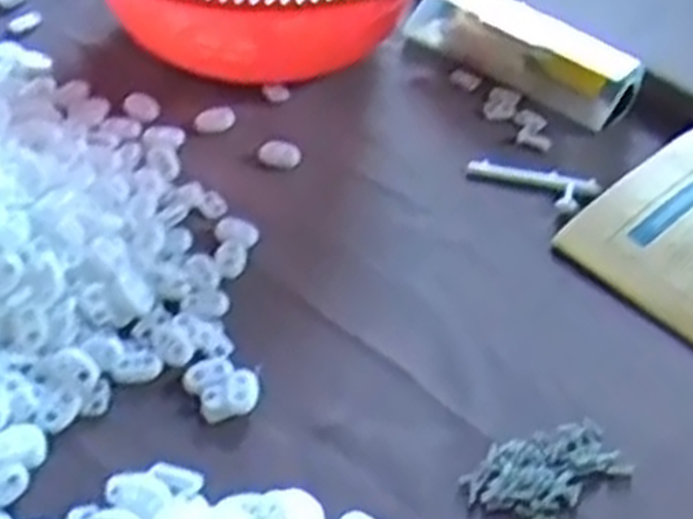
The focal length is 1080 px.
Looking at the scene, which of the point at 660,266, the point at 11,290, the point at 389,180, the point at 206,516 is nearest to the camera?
the point at 206,516

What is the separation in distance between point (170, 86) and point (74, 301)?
19.8 cm

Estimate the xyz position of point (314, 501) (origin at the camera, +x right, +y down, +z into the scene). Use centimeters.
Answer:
(-1.3, 10.2, 45.2)

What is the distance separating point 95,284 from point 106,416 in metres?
0.07

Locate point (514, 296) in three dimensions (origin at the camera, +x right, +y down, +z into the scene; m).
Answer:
(0.087, 0.019, 0.553)

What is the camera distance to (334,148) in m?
0.65

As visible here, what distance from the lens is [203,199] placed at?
60.1 centimetres

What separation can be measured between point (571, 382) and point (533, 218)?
0.12 metres

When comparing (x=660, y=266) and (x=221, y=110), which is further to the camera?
(x=221, y=110)

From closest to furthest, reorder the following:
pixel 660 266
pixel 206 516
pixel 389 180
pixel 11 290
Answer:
pixel 206 516 → pixel 11 290 → pixel 660 266 → pixel 389 180

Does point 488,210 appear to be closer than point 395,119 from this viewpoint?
Yes

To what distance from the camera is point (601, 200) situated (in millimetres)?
603

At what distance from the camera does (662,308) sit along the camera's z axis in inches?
21.64

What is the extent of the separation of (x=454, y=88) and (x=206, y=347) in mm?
269

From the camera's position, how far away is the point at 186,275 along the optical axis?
21.75 inches

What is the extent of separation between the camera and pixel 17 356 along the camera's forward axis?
0.50 m

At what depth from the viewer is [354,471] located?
0.48 meters

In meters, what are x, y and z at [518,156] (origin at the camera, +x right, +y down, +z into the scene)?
(0.103, -0.062, 0.642)

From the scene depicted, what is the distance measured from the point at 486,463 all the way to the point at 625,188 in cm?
21.7

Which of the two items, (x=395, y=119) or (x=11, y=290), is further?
(x=395, y=119)

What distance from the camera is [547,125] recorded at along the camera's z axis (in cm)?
66.5

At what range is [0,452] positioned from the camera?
46.4cm

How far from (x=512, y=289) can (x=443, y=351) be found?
57mm
